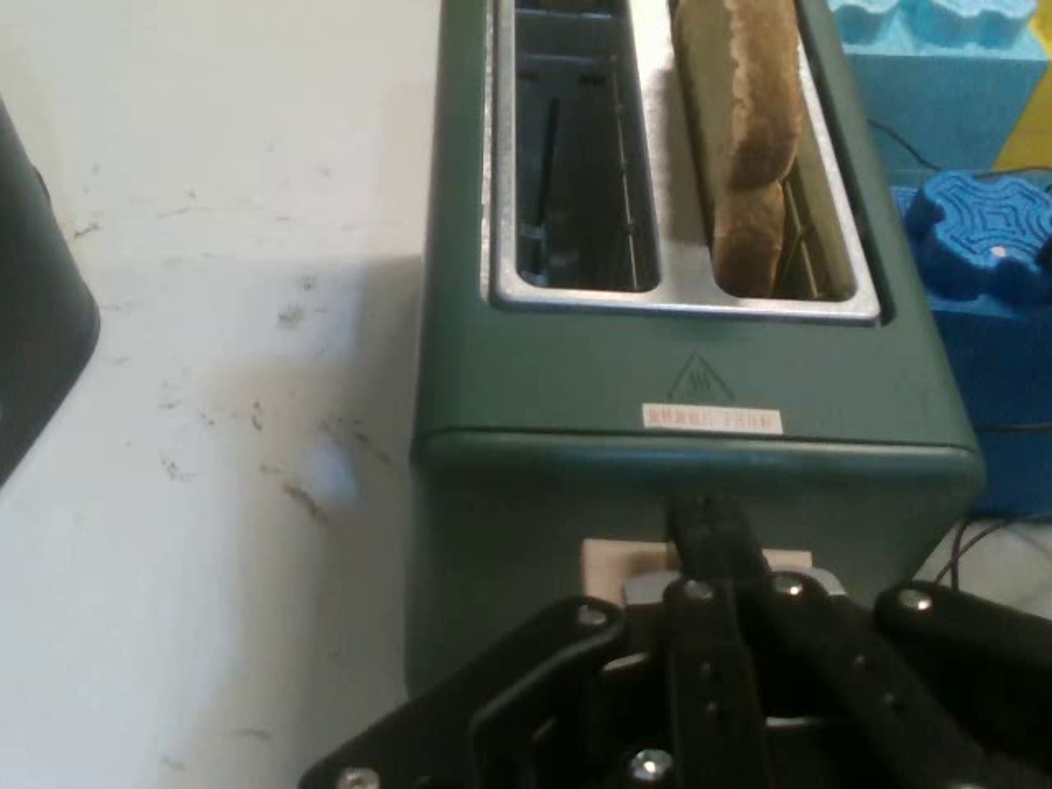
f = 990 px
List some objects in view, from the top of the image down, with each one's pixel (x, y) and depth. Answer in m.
bread slice: [738, 59]; 0.220 m
blue foam block: [955, 79]; 1.048 m
blue foam block: [977, 245]; 0.799 m
black plastic object: [50, 321]; 0.367 m
green toaster: [585, 367]; 0.216 m

